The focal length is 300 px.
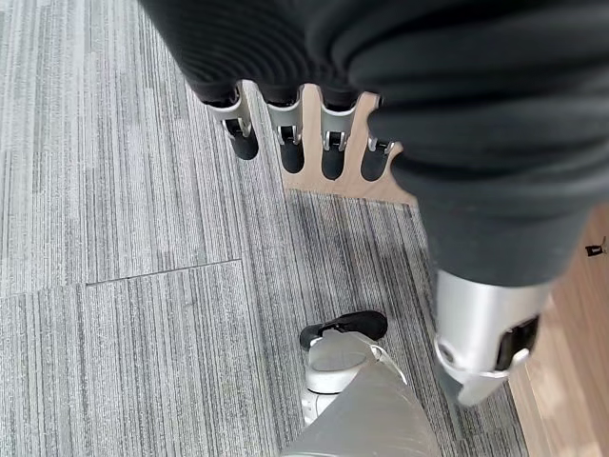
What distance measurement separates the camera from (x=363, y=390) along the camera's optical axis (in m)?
0.235

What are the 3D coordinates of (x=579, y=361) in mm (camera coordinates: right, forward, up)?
(549, 608, -237)

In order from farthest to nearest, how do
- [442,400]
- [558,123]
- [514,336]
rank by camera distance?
[442,400] → [514,336] → [558,123]

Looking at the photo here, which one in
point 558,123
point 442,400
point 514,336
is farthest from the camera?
point 442,400

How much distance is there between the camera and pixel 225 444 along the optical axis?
0.571m

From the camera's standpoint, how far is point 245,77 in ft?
0.257

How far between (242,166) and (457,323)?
69.0cm

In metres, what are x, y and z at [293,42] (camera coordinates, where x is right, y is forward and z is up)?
(-0.004, 0.063, 0.042)

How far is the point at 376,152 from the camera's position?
0.159 meters

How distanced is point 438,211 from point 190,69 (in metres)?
0.073

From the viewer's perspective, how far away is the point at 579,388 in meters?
0.595

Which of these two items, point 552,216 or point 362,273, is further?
point 362,273

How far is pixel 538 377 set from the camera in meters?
0.596

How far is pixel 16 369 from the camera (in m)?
0.578

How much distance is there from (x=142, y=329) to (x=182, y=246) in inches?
7.33

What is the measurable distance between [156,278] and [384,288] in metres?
0.493

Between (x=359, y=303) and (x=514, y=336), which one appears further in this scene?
(x=359, y=303)

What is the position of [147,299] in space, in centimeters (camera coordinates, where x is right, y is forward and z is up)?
(-34.1, 62.4, -11.3)

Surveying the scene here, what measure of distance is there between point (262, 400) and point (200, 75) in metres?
0.626

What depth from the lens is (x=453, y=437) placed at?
0.608 m

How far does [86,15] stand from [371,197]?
872 millimetres

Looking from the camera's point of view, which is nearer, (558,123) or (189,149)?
(558,123)

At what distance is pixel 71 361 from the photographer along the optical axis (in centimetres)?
58.8
